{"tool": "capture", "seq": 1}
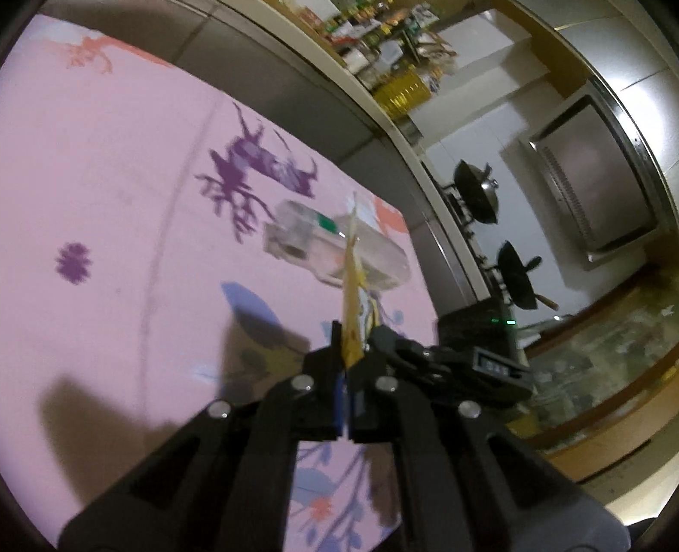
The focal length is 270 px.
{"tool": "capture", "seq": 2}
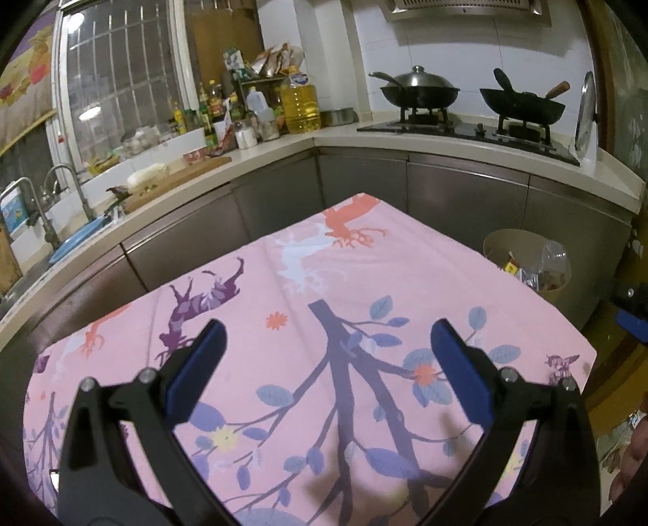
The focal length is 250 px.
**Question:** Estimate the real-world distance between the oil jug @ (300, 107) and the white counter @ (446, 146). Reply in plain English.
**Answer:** The Euclidean distance from the oil jug @ (300, 107) to the white counter @ (446, 146) measures 70.5 cm.

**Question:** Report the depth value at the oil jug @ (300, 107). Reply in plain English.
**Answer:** The oil jug @ (300, 107) sits 97.9 cm from the camera.

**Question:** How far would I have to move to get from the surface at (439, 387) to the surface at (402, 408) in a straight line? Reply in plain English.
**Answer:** The estimated distance from the surface at (402, 408) to the surface at (439, 387) is 4.6 cm.

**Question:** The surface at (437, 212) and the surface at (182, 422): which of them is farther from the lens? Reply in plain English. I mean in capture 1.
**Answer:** Measured from the camera, the farther of the surface at (437, 212) and the surface at (182, 422) is the surface at (437, 212).

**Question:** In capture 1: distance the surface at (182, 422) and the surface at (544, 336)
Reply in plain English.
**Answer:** A string stretched from the surface at (182, 422) to the surface at (544, 336) would measure 145.2 cm.

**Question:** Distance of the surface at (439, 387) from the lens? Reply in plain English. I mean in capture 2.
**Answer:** Judging by eye, the surface at (439, 387) is 21.9 cm from the camera.

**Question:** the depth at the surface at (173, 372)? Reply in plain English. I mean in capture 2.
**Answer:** The surface at (173, 372) sits 6.9 cm from the camera.

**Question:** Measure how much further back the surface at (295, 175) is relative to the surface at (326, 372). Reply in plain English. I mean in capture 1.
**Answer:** Seen from the camera, the surface at (295, 175) lies further off than the surface at (326, 372) by about 24.9 cm.

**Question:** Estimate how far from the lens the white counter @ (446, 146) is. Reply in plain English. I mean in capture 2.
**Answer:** The white counter @ (446, 146) sits 57.1 cm from the camera.

